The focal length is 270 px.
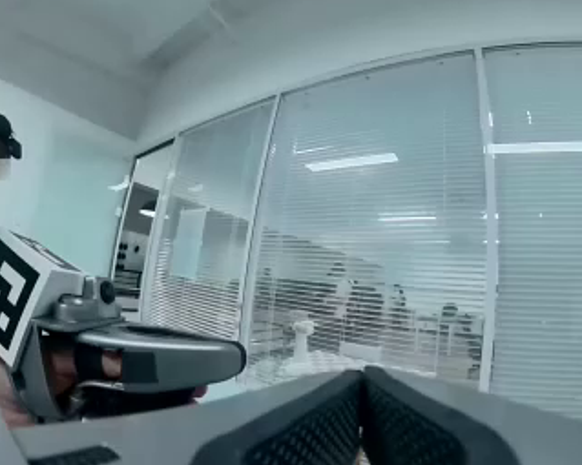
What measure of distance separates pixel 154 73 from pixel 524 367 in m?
3.674

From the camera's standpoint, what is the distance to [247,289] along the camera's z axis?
1.326 meters

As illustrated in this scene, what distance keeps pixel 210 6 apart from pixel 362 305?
2.399 meters

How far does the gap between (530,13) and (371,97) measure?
85.5 centimetres

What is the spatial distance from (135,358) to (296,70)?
162.5cm

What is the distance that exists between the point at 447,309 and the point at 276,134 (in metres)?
1.170

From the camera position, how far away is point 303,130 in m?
1.326

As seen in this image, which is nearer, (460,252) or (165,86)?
(460,252)

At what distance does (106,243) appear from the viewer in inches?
96.57

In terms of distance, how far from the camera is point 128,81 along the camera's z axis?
253.9 centimetres

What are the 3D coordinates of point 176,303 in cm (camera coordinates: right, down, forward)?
(-70.4, 42.3, 165.7)

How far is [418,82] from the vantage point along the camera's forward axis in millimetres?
1009

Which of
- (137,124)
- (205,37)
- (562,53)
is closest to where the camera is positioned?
(562,53)

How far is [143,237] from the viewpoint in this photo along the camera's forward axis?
2280mm

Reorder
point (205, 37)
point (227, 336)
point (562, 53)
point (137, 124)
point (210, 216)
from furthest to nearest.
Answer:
1. point (137, 124)
2. point (205, 37)
3. point (210, 216)
4. point (227, 336)
5. point (562, 53)

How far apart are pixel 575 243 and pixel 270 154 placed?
1.374 meters

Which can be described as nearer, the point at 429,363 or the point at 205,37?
the point at 429,363

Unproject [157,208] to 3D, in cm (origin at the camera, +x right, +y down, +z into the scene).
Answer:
(-96.1, -16.6, 197.4)

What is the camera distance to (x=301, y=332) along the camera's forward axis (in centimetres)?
111.7

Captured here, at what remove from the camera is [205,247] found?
5.169 feet

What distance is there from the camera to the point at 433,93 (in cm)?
96.2

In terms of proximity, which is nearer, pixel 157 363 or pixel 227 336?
pixel 157 363

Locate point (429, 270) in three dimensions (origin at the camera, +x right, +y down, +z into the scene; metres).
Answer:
(0.472, 0.136, 0.861)
